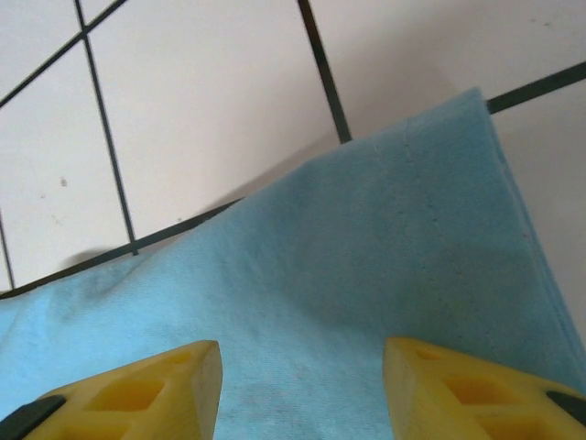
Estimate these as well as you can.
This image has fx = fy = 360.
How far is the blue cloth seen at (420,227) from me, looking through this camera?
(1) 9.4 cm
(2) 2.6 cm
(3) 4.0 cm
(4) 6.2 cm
1
